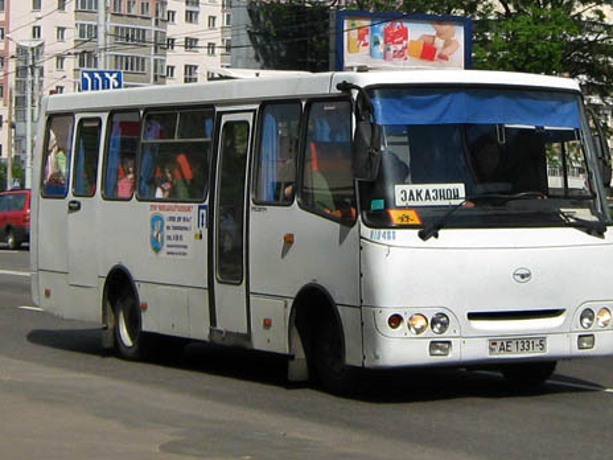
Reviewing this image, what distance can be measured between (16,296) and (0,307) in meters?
1.90

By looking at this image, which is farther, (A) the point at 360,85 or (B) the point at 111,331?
(B) the point at 111,331

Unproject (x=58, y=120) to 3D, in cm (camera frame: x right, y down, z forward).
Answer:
(-270, -120, 1643)

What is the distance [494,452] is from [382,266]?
2.03 metres

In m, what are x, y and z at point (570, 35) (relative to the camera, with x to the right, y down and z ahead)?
(9.88, -7.30, 55.03)

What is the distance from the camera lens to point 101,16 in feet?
150

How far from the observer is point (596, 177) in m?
12.0

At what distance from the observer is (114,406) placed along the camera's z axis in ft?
39.1

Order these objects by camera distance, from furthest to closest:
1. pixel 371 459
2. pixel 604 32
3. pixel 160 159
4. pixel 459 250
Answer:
pixel 604 32 > pixel 160 159 > pixel 459 250 > pixel 371 459

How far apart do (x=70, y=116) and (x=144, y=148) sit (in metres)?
1.68

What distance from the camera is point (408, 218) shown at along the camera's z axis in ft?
36.9

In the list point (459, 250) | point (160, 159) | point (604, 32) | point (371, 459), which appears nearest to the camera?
point (371, 459)

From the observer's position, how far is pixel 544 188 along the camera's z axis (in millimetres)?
11775

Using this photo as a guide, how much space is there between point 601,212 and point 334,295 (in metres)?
2.25

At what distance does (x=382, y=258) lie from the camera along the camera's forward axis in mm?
11179

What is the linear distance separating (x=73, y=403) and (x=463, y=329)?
10.3 ft

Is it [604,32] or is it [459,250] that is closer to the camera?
[459,250]

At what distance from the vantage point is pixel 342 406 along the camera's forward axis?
465 inches

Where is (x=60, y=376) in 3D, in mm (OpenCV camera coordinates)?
(-2236, 1321, 13885)

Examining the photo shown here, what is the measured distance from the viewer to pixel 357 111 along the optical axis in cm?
1161

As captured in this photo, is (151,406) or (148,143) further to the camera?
(148,143)

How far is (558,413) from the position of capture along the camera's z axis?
36.8ft

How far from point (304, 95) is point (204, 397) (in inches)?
104
